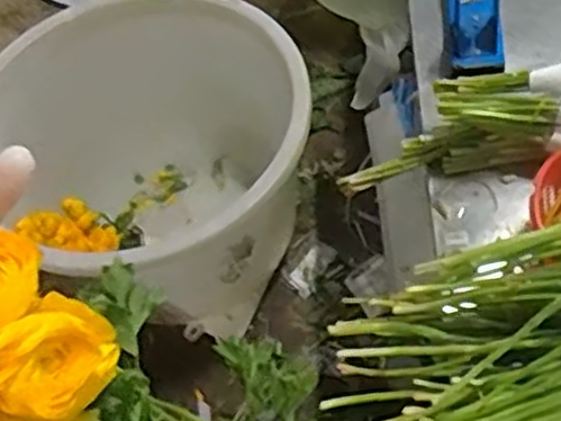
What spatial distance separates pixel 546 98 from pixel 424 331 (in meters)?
0.256

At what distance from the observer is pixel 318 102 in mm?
1897

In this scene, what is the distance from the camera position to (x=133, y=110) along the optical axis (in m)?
1.694

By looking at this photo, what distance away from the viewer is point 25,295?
25.7 cm

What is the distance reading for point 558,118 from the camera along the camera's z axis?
2.469ft

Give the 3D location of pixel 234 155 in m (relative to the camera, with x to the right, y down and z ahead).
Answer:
(-0.093, -0.124, 1.817)

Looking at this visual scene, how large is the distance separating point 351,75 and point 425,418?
1.351m

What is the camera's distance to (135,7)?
1469 millimetres

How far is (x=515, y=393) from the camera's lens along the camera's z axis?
0.639 meters

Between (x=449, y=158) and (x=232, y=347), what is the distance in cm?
46.2

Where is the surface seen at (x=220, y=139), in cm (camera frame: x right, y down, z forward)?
(-12.1, -15.9, 178.3)

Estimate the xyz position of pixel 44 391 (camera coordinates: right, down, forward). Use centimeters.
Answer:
(-6.7, 5.2, 25.3)

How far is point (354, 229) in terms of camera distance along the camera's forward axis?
166.5 centimetres

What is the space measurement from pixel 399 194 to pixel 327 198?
36.5 cm

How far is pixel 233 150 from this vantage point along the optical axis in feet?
5.927

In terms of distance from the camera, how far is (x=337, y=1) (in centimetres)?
190.9
